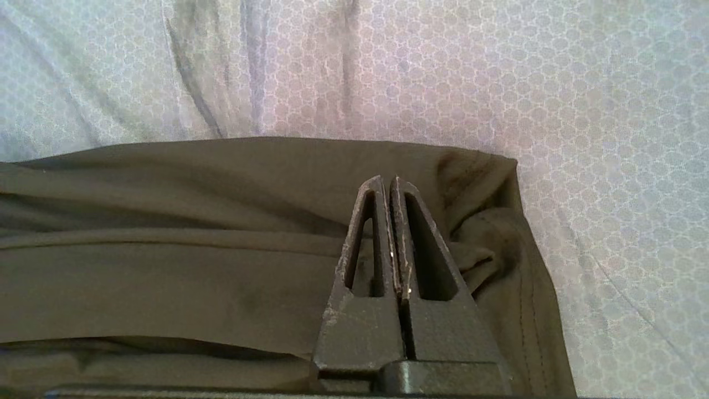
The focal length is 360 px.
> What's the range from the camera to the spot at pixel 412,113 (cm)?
About 17.8 centimetres.
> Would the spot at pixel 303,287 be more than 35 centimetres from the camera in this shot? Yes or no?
No.
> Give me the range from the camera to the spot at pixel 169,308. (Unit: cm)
About 15.4 centimetres.
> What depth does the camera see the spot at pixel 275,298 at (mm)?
About 152 millimetres.
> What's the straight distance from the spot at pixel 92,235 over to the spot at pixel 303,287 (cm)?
About 10.2 centimetres.
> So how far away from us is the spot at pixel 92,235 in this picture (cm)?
About 16.4 centimetres.
